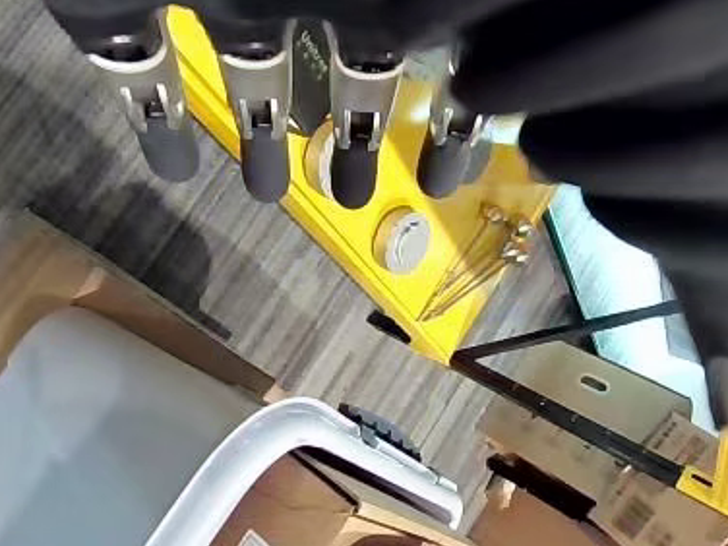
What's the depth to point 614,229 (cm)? 9.5 cm
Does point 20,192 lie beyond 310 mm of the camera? yes
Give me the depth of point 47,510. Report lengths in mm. 420 mm
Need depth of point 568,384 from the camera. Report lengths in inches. 62.7 in
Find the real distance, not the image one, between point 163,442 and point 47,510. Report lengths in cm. 11.1 cm
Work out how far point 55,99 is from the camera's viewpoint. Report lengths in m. 0.649 m
